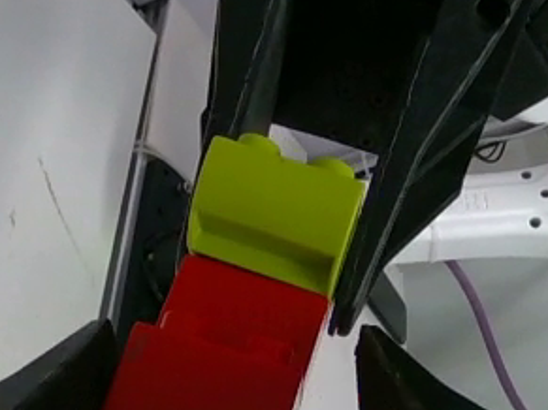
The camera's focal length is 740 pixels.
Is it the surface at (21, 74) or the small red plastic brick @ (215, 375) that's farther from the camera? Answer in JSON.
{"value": "surface at (21, 74)"}
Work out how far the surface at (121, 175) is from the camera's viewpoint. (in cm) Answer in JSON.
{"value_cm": 59.4}
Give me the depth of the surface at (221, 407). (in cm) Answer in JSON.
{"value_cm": 12.8}
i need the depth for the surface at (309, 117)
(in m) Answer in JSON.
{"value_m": 0.215}
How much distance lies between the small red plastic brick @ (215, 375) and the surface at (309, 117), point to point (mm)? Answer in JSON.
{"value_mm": 103}
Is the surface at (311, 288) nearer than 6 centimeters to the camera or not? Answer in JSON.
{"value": false}
